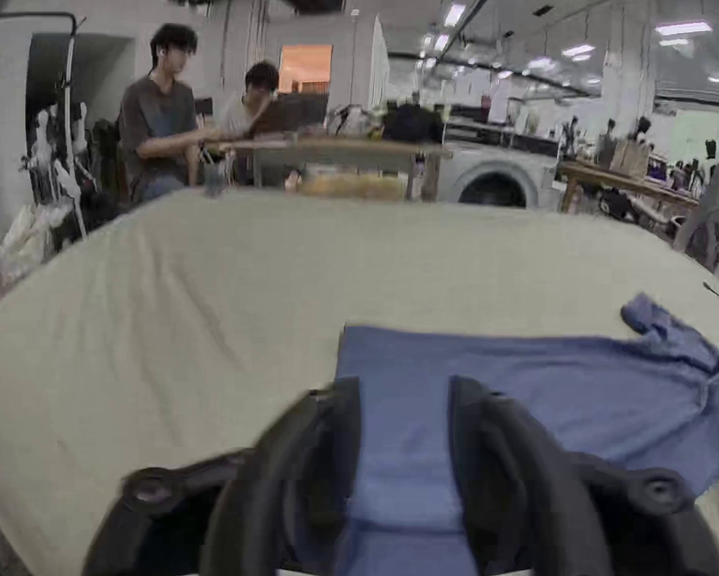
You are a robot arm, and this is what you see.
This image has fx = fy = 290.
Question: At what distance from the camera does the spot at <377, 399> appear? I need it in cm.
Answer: Approx. 28.0 centimetres

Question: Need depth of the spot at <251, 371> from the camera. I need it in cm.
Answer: Approx. 30.4 centimetres

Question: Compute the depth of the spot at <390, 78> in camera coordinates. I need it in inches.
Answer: Approx. 236.9 inches

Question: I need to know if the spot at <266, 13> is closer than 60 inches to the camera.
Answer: Nope

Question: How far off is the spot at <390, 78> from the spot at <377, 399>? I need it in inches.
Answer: Approx. 310.6 inches

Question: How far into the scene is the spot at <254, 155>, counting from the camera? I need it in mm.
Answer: Approx. 1256 millimetres

